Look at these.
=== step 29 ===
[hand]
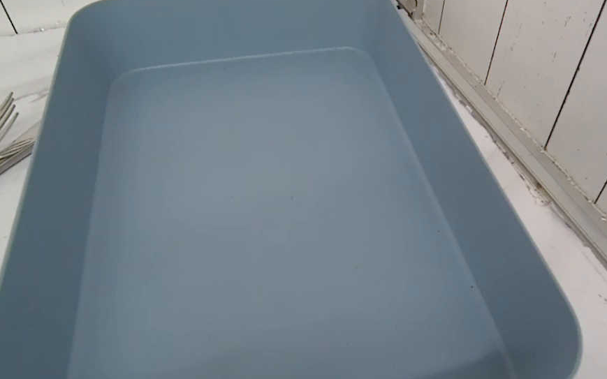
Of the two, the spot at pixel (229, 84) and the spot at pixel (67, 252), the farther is the spot at pixel (229, 84).
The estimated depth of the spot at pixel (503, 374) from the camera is 172 millimeters.
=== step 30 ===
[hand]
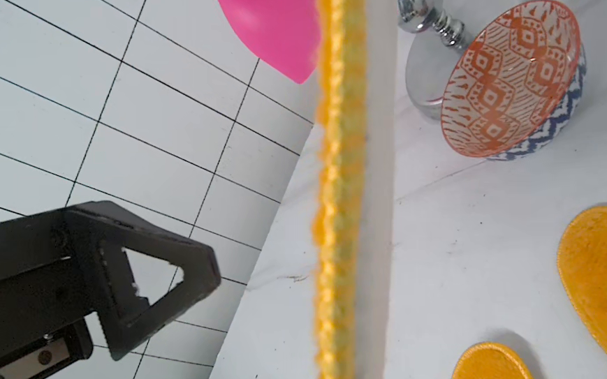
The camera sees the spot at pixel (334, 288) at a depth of 67 millimeters.
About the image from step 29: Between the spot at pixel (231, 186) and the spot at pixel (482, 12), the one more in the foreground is the spot at pixel (231, 186).
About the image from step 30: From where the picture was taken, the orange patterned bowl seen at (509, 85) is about 385 millimeters away.
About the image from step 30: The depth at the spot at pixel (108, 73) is 696 millimeters.
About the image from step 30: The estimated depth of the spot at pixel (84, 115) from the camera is 693 millimeters.
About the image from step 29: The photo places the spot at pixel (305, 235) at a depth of 224 millimeters.
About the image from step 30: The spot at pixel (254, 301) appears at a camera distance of 701 millimeters.
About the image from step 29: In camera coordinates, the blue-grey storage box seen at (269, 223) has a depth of 230 millimeters.
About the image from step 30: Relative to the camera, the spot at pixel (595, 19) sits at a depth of 357 millimeters.
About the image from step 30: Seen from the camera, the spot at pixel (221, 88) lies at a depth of 756 millimeters.
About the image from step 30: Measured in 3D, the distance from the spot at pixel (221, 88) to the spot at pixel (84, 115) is 190 millimeters.
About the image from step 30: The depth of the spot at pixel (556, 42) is 330 millimeters.
